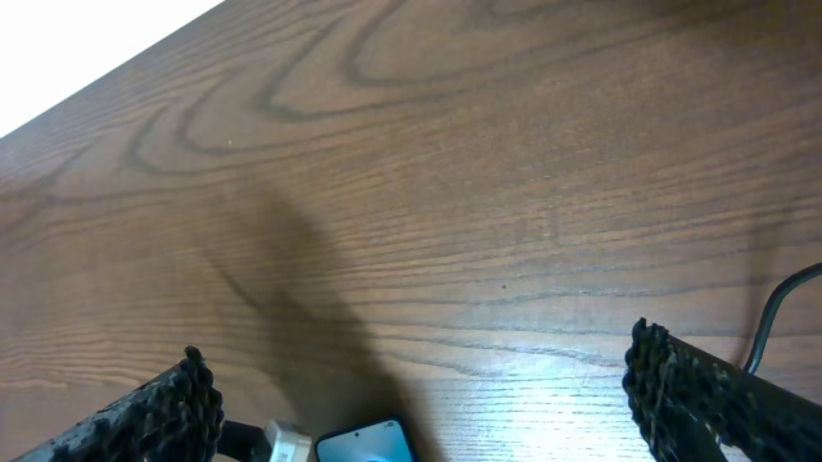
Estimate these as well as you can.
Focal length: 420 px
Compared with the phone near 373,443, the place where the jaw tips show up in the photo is higher.
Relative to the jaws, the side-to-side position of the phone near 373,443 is 27 millimeters to the left.
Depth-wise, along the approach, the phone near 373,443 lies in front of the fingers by 152 millimeters.
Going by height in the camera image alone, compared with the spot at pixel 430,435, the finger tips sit higher.
